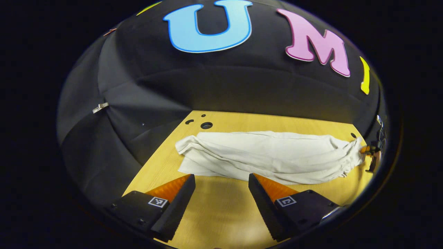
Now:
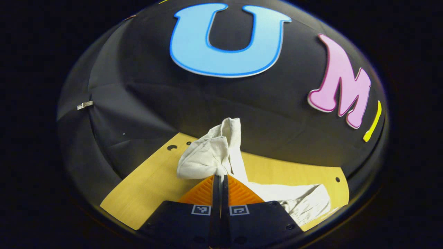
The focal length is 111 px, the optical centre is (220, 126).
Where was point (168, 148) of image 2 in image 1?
[186, 123]
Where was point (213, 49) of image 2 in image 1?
[204, 35]
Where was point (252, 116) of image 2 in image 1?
[250, 76]
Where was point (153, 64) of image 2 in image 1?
[159, 56]
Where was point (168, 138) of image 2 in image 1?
[184, 116]
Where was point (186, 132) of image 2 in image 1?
[199, 109]
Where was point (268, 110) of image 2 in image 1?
[260, 68]
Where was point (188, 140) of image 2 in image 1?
[203, 113]
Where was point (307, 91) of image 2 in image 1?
[284, 48]
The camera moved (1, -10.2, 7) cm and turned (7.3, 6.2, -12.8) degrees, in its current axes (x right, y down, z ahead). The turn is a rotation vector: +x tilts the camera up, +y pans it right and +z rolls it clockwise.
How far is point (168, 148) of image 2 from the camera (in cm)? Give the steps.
Same point in image 1: (186, 123)
Lens distortion: too large to triangulate
Estimated depth ≈ 42.2 cm
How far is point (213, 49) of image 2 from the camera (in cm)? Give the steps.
Same point in image 1: (204, 35)
Lens distortion: too large to triangulate
Estimated depth ≈ 19.7 cm
